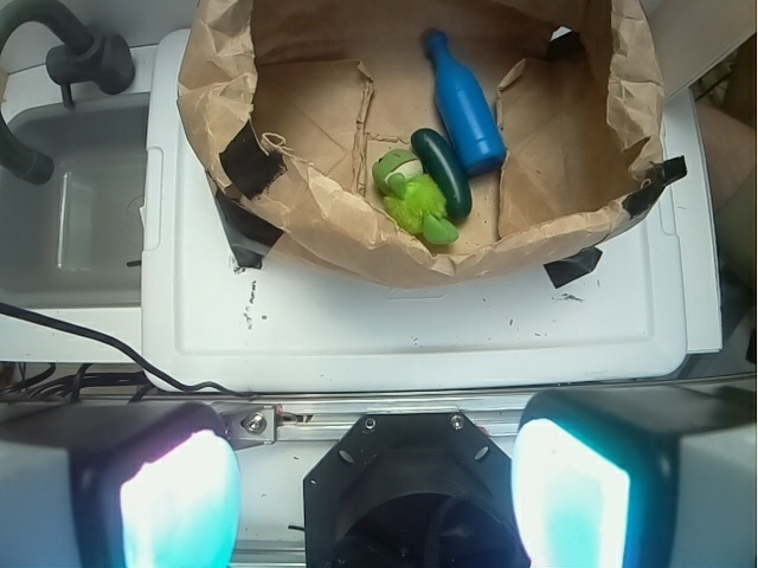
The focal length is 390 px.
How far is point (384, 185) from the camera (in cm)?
26.7
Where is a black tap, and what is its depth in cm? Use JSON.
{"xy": [90, 56], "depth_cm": 27.9}
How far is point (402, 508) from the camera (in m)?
0.206
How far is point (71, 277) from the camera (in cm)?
30.8
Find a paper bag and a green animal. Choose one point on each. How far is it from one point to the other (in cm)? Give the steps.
Paper bag: pixel (299, 89), depth ≈ 29.9 cm
Green animal: pixel (415, 200), depth ≈ 26.2 cm
Difference across the image ≈ 12.8 cm
Depth difference = 29.9 − 26.2 = 3.7 cm
Straight-line distance = √(difference across the image² + depth difference²) = √(12.8² + 3.7²) = 13.3 cm
